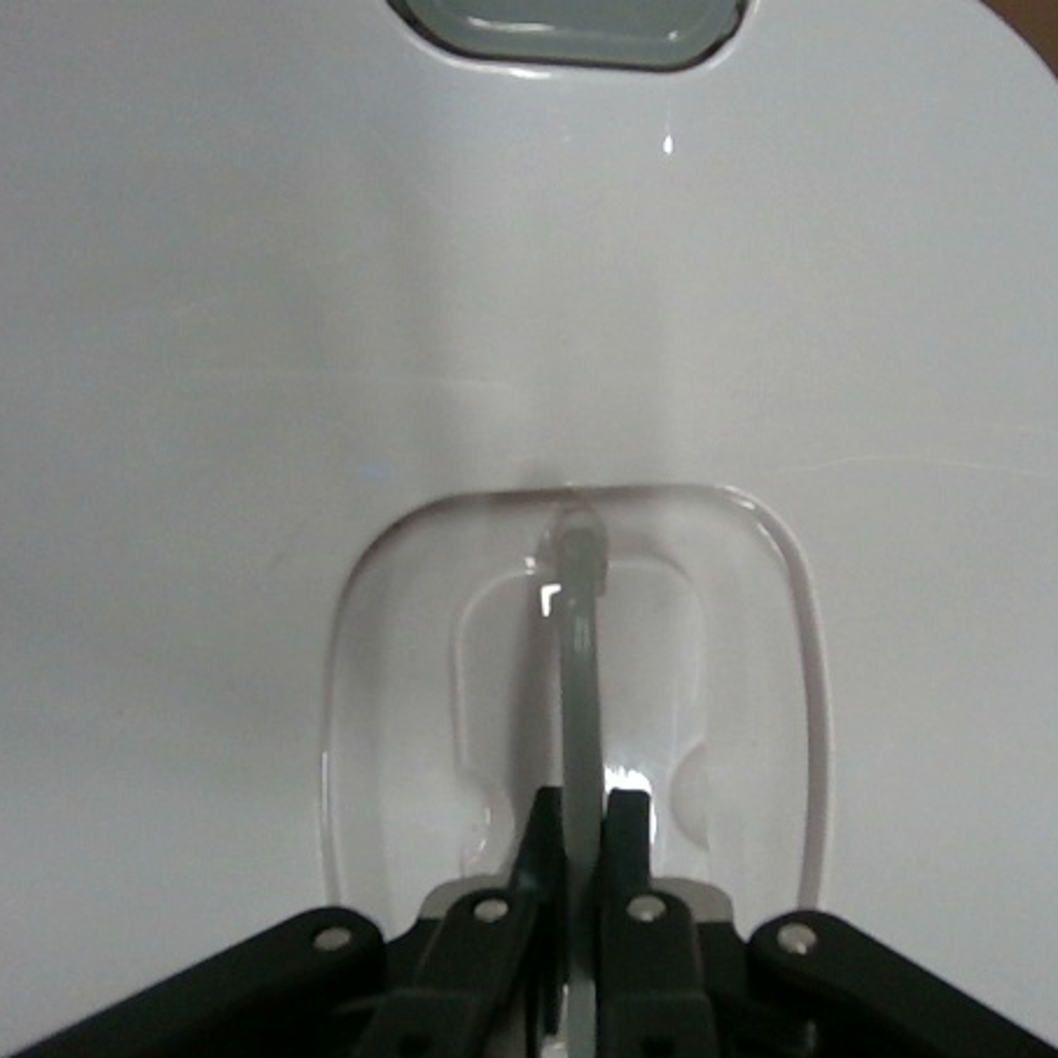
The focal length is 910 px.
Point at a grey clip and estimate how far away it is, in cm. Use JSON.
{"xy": [573, 8], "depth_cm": 15.2}
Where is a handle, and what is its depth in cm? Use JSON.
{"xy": [578, 666], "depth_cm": 16.1}
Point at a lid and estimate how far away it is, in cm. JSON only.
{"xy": [244, 314], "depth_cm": 15.0}
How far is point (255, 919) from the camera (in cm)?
16.4
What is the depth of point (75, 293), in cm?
14.4
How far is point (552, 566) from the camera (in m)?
0.169
